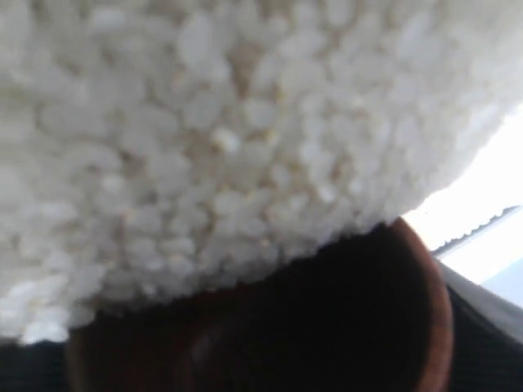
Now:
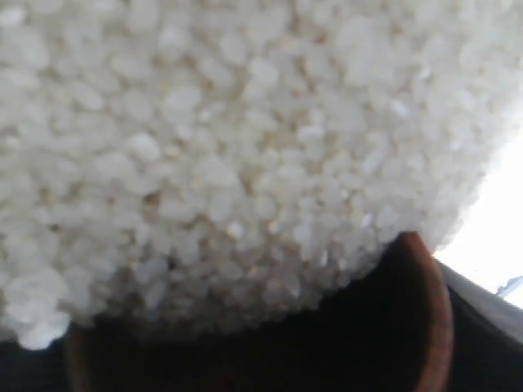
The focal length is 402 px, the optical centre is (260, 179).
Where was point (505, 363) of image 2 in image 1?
on the gripper
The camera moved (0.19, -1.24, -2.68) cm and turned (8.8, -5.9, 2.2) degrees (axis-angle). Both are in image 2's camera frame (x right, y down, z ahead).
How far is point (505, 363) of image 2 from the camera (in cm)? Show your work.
In image 1: it moves with the camera, so can't triangulate
Estimated depth ≈ 7.1 cm
